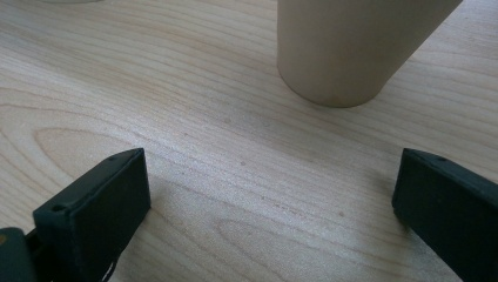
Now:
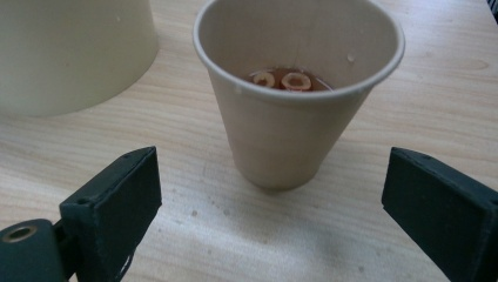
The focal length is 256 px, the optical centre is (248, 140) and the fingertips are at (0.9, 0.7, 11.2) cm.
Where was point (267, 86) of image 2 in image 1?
out of view
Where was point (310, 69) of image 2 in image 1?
out of view
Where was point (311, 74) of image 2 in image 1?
out of view
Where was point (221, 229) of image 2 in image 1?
[258, 140]
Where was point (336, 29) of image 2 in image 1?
out of view
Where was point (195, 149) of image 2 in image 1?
[233, 53]
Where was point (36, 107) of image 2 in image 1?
out of view
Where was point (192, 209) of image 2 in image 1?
[225, 116]
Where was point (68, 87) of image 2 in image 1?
out of view
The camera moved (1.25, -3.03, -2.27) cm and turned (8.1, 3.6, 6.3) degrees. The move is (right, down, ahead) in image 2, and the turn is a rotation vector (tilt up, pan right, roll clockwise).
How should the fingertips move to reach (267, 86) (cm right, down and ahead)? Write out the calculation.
Same point in image 1: out of view, so can't triangulate
Depth by eye: about 14.2 cm
Right of the camera = (x - centre x) * depth / focal length = (267 - 248) * 14.2 / 256 = 1.1 cm
Down from the camera = (y - centre y) * depth / focal length = (86 - 140) * 14.2 / 256 = -3.0 cm
From the fingertips = (right, down, depth) - fingertips = (1.1, -3.0, 14.2) - (0.9, 0.7, 11.2) = (0.2, -3.7, 3.0) cm
Between the fingers? no
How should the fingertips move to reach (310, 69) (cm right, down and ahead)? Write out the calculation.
Same point in image 1: out of view, so can't triangulate
Depth by eye: about 14.5 cm
Right of the camera = (x - centre x) * depth / focal length = (310 - 248) * 14.5 / 256 = 3.5 cm
Down from the camera = (y - centre y) * depth / focal length = (69 - 140) * 14.5 / 256 = -4.0 cm
From the fingertips = (right, down, depth) - fingertips = (3.5, -4.0, 14.5) - (0.9, 0.7, 11.2) = (2.6, -4.7, 3.3) cm
Between the fingers? no
